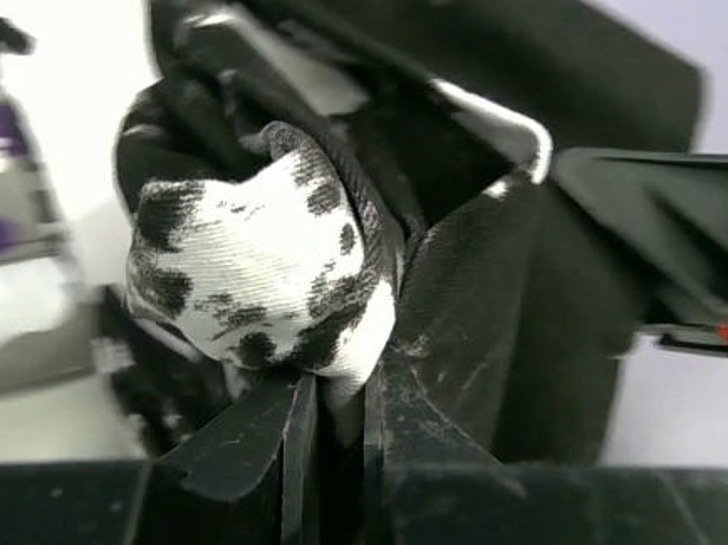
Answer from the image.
farthest of the point at x=289, y=195 and the point at x=519, y=77 = The point at x=519, y=77
camera depth of the point at x=626, y=394 = 602 mm
distance the point at x=388, y=337 to the point at x=554, y=431 = 129 mm
